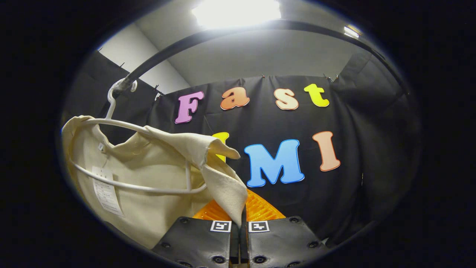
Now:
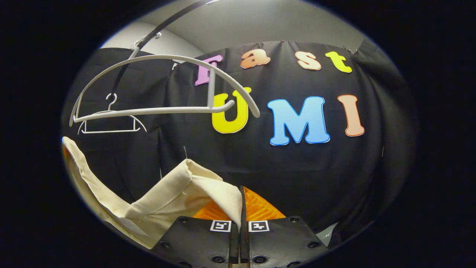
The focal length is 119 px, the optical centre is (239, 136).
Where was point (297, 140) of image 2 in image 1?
[273, 182]
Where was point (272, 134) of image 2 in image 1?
[248, 177]
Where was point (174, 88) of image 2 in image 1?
[155, 123]
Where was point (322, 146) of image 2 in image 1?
[298, 183]
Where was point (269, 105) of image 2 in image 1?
[246, 150]
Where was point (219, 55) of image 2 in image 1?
[201, 91]
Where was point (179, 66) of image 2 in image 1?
[161, 97]
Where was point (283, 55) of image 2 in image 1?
[263, 94]
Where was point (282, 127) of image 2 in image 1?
[259, 171]
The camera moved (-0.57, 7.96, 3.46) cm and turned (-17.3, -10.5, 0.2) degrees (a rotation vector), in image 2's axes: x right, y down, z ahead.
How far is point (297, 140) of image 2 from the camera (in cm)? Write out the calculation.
Match in image 1: (273, 182)
Lens distortion: too large to triangulate
Depth by eye ≈ 58.1 cm
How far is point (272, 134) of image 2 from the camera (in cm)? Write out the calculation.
Match in image 1: (248, 177)
Lens distortion: too large to triangulate
Depth by eye ≈ 63.7 cm
